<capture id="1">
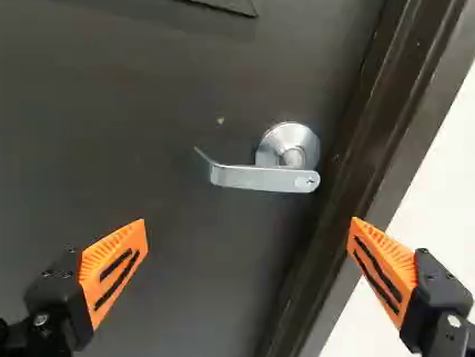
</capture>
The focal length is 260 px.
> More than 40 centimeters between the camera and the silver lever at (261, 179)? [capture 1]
No
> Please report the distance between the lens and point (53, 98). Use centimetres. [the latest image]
27.1 centimeters
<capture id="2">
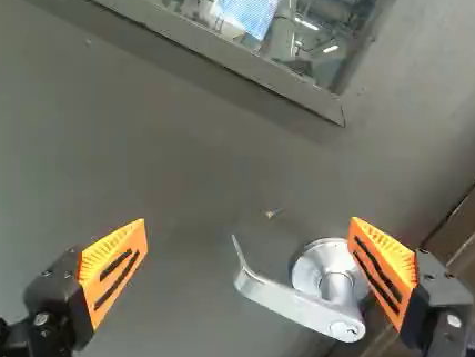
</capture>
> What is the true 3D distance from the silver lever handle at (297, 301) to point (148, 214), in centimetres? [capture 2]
16.9 centimeters
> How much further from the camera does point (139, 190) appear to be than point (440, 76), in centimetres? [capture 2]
6.5 centimeters
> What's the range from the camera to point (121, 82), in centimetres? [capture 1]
27.3 centimeters
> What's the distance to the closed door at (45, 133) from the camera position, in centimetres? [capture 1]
28.5 centimeters
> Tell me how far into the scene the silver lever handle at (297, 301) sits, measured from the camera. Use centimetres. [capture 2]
22.2 centimeters
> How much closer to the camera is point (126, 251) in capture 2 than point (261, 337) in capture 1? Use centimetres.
35.6 centimeters
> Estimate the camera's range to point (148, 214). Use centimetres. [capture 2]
28.3 centimeters
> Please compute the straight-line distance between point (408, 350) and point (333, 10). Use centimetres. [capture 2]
30.0 centimeters
